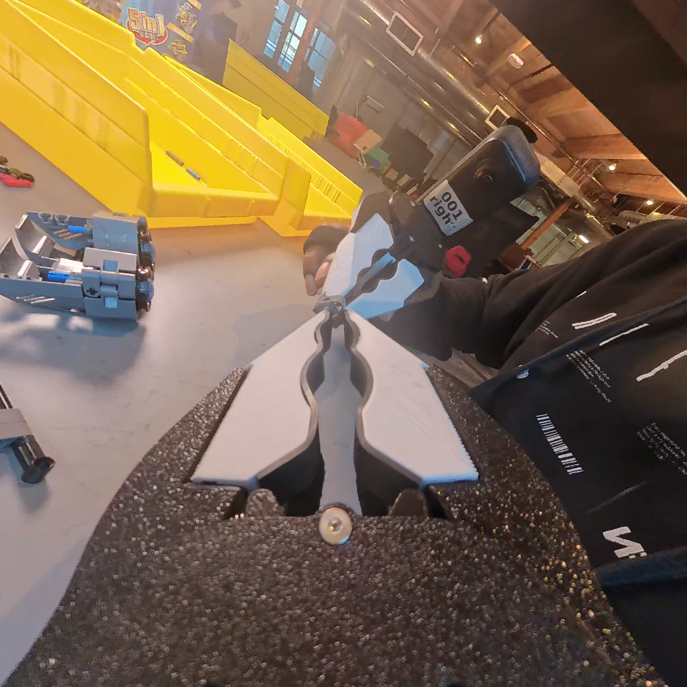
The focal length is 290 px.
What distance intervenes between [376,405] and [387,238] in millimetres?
163

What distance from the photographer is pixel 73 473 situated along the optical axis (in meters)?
0.130

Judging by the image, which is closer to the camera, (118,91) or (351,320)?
(351,320)

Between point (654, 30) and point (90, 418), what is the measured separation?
4707mm

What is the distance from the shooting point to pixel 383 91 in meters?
4.665

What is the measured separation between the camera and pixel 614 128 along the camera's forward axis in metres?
4.149

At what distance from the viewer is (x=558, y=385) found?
241 mm

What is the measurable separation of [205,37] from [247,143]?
67.7 cm

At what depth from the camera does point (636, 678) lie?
40mm

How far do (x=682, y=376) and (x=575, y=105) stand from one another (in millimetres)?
5952

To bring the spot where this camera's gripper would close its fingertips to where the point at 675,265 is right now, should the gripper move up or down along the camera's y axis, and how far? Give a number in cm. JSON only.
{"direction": "up", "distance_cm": 5.4}

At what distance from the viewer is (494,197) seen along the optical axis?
0.683ft

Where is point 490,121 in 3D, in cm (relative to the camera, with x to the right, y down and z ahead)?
(251.0, -380.3, 493.7)

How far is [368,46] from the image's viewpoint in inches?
175.32

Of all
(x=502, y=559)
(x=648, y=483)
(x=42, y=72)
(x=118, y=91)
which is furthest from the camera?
(x=42, y=72)

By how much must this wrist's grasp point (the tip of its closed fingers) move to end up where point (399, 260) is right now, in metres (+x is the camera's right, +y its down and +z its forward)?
(0.042, -0.048, 0.064)

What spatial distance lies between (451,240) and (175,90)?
3.714 ft

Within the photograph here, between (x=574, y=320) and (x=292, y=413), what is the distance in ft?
1.007

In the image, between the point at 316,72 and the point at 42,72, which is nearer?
the point at 42,72

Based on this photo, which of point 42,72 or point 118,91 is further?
point 42,72

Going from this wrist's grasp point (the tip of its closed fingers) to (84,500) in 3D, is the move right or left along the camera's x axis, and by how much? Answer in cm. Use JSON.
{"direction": "left", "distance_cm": 11.3}

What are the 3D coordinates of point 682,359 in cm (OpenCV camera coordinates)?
(22.5, 1.1, 19.1)

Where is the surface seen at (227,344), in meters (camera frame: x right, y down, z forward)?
(-0.094, 0.001, 0.235)

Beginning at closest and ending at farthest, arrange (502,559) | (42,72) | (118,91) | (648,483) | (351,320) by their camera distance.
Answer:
(502,559) < (351,320) < (648,483) < (118,91) < (42,72)

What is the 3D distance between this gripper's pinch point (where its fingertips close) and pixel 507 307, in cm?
33.5

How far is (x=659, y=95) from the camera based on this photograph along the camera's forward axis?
2.887 metres

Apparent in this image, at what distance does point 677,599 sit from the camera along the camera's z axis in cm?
14.0
